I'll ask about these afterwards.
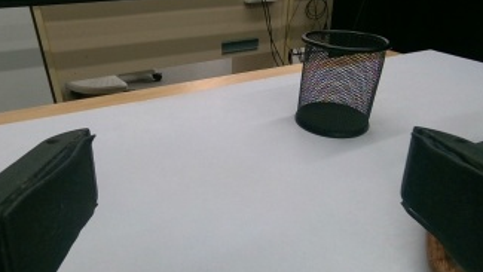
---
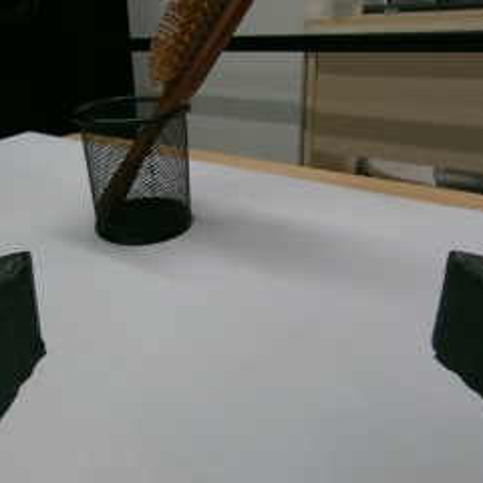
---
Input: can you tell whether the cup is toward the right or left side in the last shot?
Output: left
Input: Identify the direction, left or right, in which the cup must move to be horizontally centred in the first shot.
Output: left
